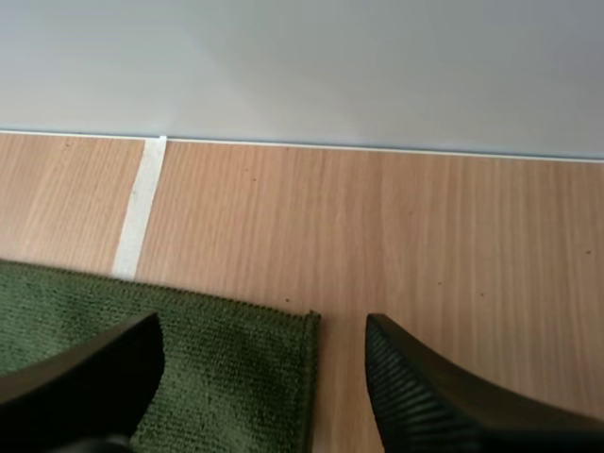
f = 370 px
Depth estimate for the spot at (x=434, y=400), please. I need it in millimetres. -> 66
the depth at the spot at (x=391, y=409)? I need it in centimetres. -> 8.8
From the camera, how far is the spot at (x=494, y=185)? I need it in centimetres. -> 13.9
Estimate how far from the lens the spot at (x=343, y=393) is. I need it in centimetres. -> 13.3
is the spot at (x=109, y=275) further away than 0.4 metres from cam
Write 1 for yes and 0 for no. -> 0
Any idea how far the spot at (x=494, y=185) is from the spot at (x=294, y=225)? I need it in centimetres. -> 7.9
